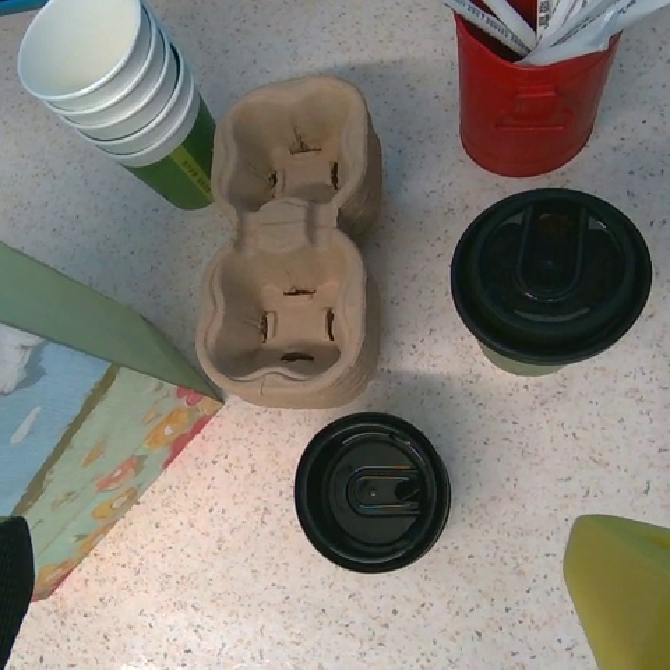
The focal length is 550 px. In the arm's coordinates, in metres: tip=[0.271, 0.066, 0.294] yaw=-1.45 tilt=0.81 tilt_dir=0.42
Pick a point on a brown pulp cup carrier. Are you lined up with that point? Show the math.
Brown pulp cup carrier: at (288, 331)
Where the gripper would land if it went straight down: (417, 522)
Error right in the picture ≈ -0.075 m
Error up in the picture ≈ 0.121 m
Picture right, in the arm's axes = (cos(yaw), sin(yaw)) = (cos(-1.45), sin(-1.45)) = (0.121, -0.993)
Picture up, in the arm's axes = (-sin(yaw), cos(yaw)) = (0.993, 0.121)
Move = error right × picture right + error up × picture up = -0.075 × (0.121, -0.993) + 0.121 × (0.993, 0.121) = (0.111, 0.089) m
Target = tip + move = (0.271, 0.066) + (0.111, 0.089) = (0.382, 0.155) m
Distance to move = √(0.111² + 0.089²) = 0.142 m
Lined up (within 0.02 m)? 0.142 ≥ 0.02, so no
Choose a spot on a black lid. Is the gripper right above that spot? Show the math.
Black lid: at (371, 478)
Where the gripper would land if it went straight down: (417, 522)
Error right in the picture ≈ -0.026 m
Error up in the picture ≈ 0.025 m
Picture right, in the arm's axes = (cos(yaw), sin(yaw)) = (cos(-1.45), sin(-1.45)) = (0.121, -0.993)
Picture up, in the arm's axes = (-sin(yaw), cos(yaw)) = (0.993, 0.121)
Move = error right × picture right + error up × picture up = -0.026 × (0.121, -0.993) + 0.025 × (0.993, 0.121) = (0.022, 0.029) m
Target = tip + move = (0.271, 0.066) + (0.022, 0.029) = (0.293, 0.095) m
Distance to move = √(0.022² + 0.029²) = 0.036 m
Lined up (within 0.02 m)? 0.036 ≥ 0.02, so no
